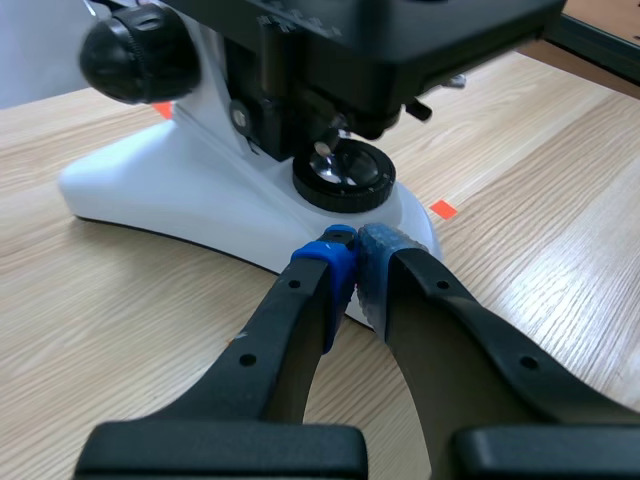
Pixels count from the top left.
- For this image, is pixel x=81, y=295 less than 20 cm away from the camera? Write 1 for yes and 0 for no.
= 0
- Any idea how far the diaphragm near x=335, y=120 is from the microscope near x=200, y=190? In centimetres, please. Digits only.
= 15.0
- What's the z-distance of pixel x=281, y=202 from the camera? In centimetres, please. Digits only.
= 24.4
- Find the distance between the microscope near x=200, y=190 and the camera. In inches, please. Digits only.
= 10.4
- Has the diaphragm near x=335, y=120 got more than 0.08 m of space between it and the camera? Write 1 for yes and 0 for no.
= 1
